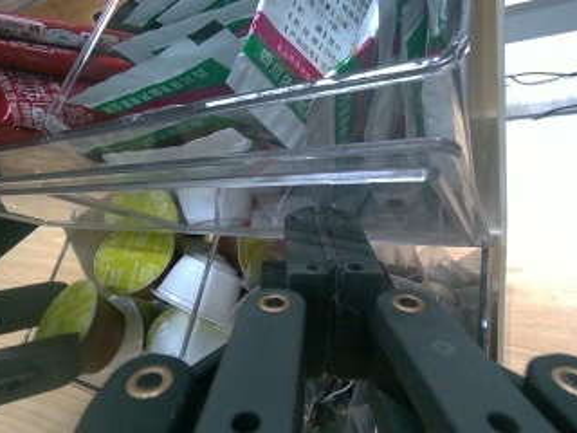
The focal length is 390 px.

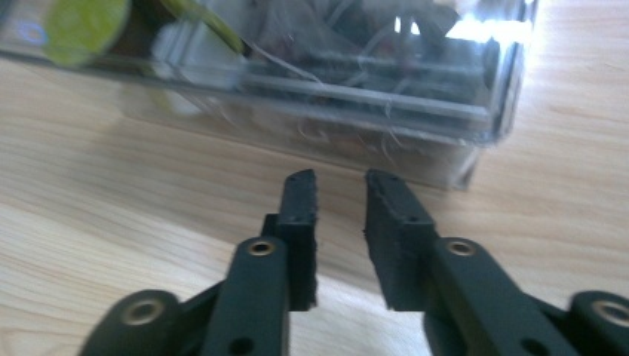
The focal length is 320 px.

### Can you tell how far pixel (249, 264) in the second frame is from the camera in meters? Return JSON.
{"value_m": 0.065}

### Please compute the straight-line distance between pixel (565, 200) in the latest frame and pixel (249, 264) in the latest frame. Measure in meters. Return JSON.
{"value_m": 0.179}

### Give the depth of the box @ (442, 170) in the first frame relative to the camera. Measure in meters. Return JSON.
{"value_m": 0.067}

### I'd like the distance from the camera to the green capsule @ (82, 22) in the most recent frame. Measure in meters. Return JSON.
{"value_m": 0.156}

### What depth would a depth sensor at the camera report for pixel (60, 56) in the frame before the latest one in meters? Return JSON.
{"value_m": 0.139}

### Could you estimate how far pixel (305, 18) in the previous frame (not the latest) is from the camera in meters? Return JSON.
{"value_m": 0.116}

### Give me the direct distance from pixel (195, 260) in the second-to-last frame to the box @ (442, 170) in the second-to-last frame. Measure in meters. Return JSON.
{"value_m": 0.179}

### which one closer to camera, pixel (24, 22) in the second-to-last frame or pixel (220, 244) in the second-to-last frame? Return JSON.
{"value": "pixel (24, 22) in the second-to-last frame"}

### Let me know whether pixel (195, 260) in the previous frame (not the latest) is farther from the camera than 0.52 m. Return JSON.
{"value": false}

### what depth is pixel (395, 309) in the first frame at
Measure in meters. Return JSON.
{"value_m": 0.072}

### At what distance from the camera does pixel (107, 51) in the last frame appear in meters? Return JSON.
{"value_m": 0.152}

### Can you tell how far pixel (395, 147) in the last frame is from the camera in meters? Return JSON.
{"value_m": 0.149}

